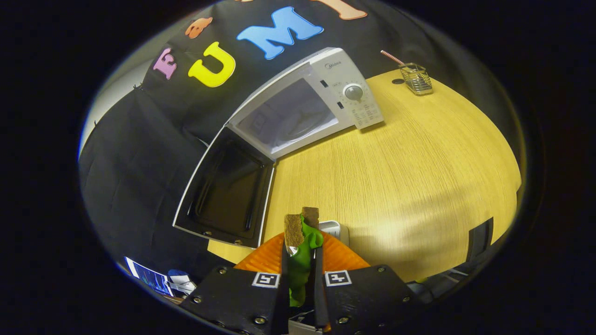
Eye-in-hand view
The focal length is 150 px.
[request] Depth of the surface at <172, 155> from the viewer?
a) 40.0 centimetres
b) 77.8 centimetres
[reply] b
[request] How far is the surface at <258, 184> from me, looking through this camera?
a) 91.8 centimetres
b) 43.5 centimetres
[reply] b
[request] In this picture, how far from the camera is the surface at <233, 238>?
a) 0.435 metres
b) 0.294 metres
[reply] b
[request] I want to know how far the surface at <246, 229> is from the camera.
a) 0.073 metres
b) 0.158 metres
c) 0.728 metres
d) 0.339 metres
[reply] d
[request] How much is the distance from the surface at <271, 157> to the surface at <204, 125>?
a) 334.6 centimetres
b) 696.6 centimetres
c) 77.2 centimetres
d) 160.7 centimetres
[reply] c
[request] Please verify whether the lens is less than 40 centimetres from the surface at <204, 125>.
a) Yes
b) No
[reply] b
